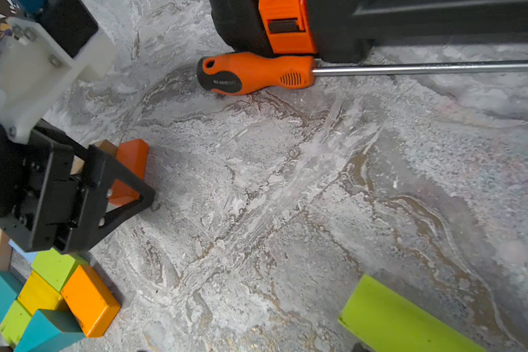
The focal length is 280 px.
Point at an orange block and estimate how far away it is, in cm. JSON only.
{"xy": [90, 300], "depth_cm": 23.4}
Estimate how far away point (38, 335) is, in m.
0.22
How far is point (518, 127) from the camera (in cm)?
16.6
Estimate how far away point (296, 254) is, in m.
0.19
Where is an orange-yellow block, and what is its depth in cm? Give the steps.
Location: (40, 295)
Edges: (29, 313), (52, 287)
Size in the image = sqrt((52 - 29)^2 + (313 - 287)^2) = 35 px
Actual size: about 3.1 cm
Depth = focal length * actual size / size in the image = 280 * 3.1 / 35 = 24.8 cm
